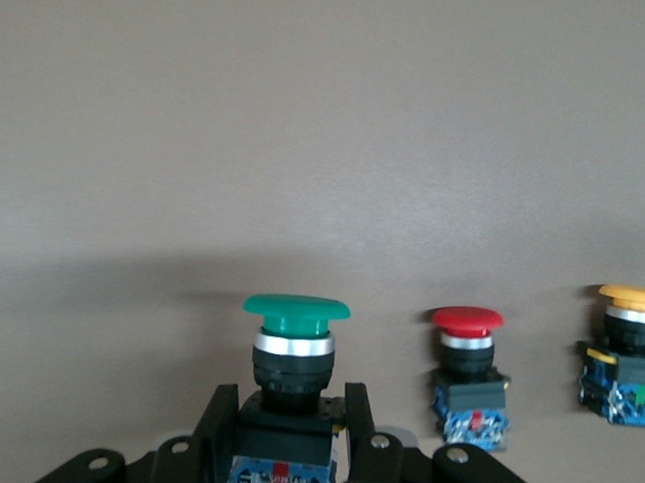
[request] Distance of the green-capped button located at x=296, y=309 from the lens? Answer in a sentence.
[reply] The camera's distance to the green-capped button located at x=296, y=309 comes out to 0.141 m.
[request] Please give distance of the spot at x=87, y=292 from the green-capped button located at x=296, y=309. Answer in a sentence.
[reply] Measured in 3D, the distance from the spot at x=87, y=292 to the green-capped button located at x=296, y=309 is 0.173 m.
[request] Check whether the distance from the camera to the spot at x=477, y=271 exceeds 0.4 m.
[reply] no
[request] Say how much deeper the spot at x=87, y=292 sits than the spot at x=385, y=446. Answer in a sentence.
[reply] The difference in camera distance, the spot at x=87, y=292 minus the spot at x=385, y=446, is 0.142 m.
